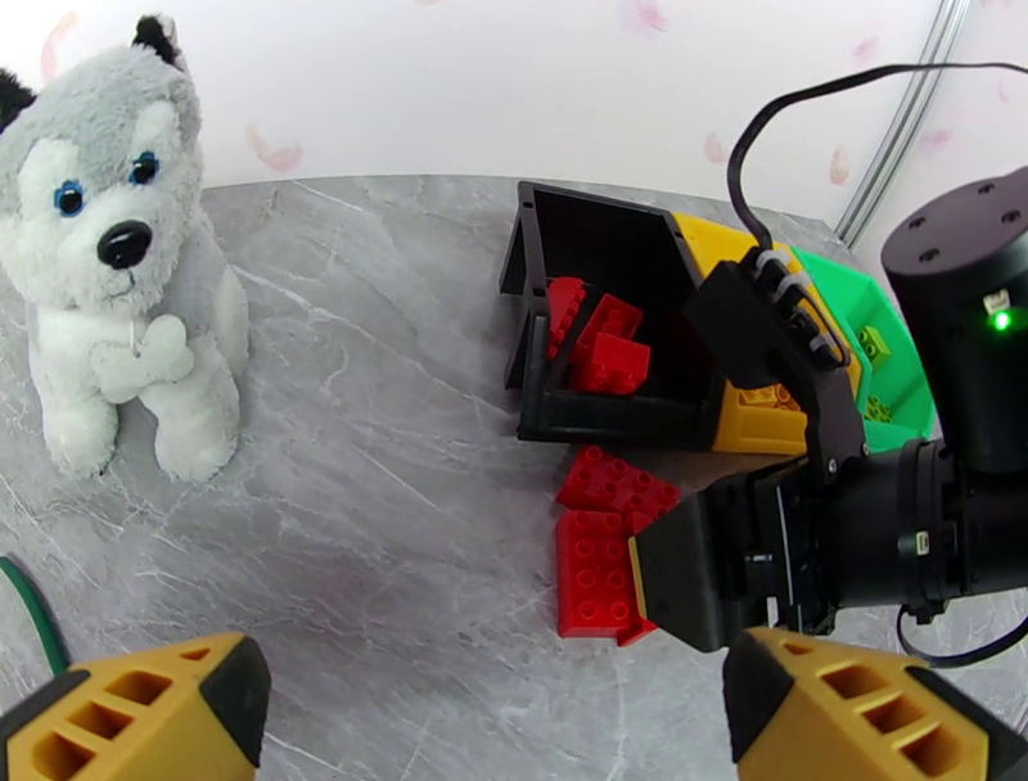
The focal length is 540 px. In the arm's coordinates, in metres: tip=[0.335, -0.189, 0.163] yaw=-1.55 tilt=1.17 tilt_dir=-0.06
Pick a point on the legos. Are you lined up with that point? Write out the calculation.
Legos: pixel (604, 540)
Where the gripper would land, going straight down: (433, 726)
Error right in the image ≈ 0.081 m
Error up in the image ≈ 0.094 m
Image right, in the arm's axes = (cos(yaw), sin(yaw)) = (cos(-1.55), sin(-1.55)) = (0.021, -1.000)
Image up, in the arm's axes = (-sin(yaw), cos(yaw)) = (1.000, 0.021)
Move = error right × image right + error up × image up = 0.081 × (0.021, -1.000) + 0.094 × (1.000, 0.021) = (0.096, -0.079) m
Goal = tip + move = (0.335, -0.189) + (0.096, -0.079) = (0.431, -0.268) m
Length of the move = √(0.096² + (-0.079)²) = 0.124 m
Lined up (within 0.02 m)? 0.124 ≥ 0.02, so no
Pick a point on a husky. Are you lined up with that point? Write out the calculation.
Husky: pixel (124, 281)
Where the gripper would land, going straight down: (433, 726)
Error right in the image ≈ -0.137 m
Error up in the image ≈ 0.113 m
Image right, in the arm's axes = (cos(yaw), sin(yaw)) = (cos(-1.55), sin(-1.55)) = (0.021, -1.000)
Image up, in the arm's axes = (-sin(yaw), cos(yaw)) = (1.000, 0.021)
Move = error right × image right + error up × image up = -0.137 × (0.021, -1.000) + 0.113 × (1.000, 0.021) = (0.110, 0.139) m
Goal = tip + move = (0.335, -0.189) + (0.110, 0.139) = (0.445, -0.050) m
Length of the move = √(0.110² + 0.139²) = 0.177 m
Lined up (within 0.02 m)? 0.177 ≥ 0.02, so no
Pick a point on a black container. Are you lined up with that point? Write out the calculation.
Black container: pixel (604, 244)
Where the gripper would land, going straight down: (433, 726)
Error right in the image ≈ 0.103 m
Error up in the image ≈ 0.319 m
Image right, in the arm's axes = (cos(yaw), sin(yaw)) = (cos(-1.55), sin(-1.55)) = (0.021, -1.000)
Image up, in the arm's axes = (-sin(yaw), cos(yaw)) = (1.000, 0.021)
Move = error right × image right + error up × image up = 0.103 × (0.021, -1.000) + 0.319 × (1.000, 0.021) = (0.321, -0.096) m
Goal = tip + move = (0.335, -0.189) + (0.321, -0.096) = (0.656, -0.285) m
Length of the move = √(0.321² + (-0.096)²) = 0.335 m
Lined up (within 0.02 m)? 0.335 ≥ 0.02, so no
